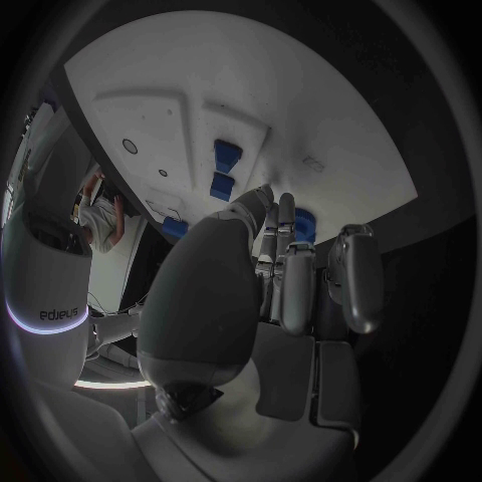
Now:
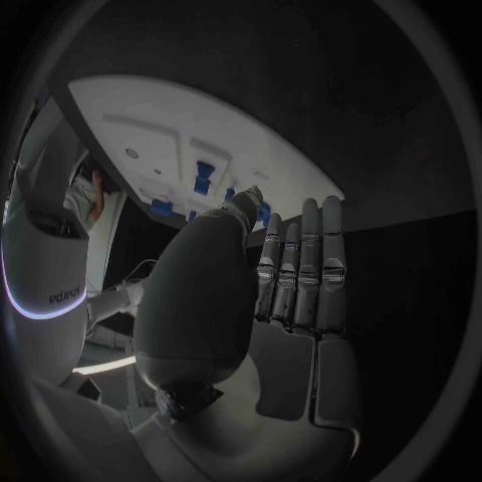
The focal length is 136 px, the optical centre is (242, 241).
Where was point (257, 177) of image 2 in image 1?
[308, 166]
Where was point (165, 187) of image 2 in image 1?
[175, 198]
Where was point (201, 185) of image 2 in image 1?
[220, 184]
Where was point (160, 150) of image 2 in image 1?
[161, 130]
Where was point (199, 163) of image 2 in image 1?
[217, 143]
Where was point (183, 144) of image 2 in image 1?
[193, 116]
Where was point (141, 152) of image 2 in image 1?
[139, 141]
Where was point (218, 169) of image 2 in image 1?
[247, 153]
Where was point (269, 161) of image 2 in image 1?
[331, 131]
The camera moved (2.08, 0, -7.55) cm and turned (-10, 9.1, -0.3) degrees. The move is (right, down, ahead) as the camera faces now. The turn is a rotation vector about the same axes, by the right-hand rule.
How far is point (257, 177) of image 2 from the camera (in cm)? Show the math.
In image 1: (308, 166)
Lens distortion: too large to triangulate
Estimated depth ≈ 17.6 cm
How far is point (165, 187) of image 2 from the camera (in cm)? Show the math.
In image 1: (175, 198)
Lens distortion: too large to triangulate
Estimated depth ≈ 24.9 cm
